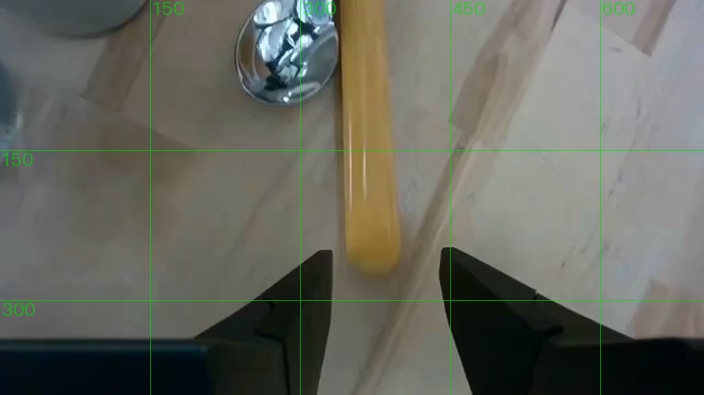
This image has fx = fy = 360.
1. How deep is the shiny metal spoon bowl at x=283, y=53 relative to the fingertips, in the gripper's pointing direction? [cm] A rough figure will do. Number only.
2
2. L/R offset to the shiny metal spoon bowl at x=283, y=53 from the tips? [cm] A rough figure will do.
3 to the left
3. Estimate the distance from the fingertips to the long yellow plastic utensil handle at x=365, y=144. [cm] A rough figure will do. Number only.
4
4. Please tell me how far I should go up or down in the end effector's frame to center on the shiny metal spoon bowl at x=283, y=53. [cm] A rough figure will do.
6 up
